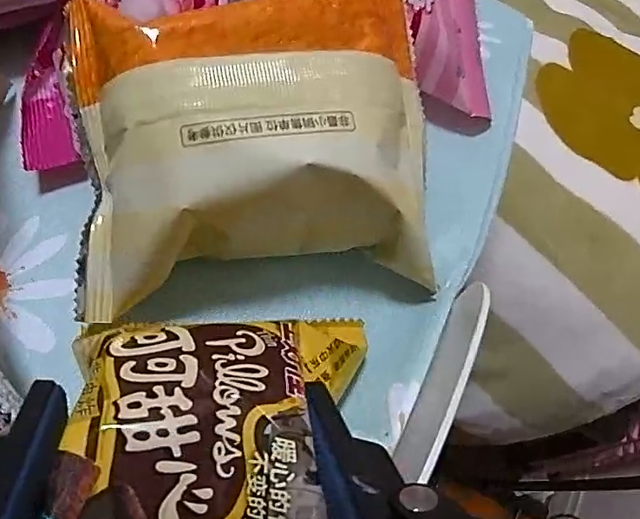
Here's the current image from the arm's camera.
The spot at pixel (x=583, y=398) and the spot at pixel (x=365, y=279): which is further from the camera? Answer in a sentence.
Of the spot at pixel (x=583, y=398) and the spot at pixel (x=365, y=279), the more remote from the camera is the spot at pixel (x=583, y=398).
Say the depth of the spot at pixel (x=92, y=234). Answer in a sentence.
The spot at pixel (x=92, y=234) appears at a camera distance of 0.143m.
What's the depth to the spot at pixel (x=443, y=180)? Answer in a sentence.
The distance between the lens and the spot at pixel (x=443, y=180) is 0.198m.
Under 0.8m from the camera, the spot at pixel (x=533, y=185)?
yes
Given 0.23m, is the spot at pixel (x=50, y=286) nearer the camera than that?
yes
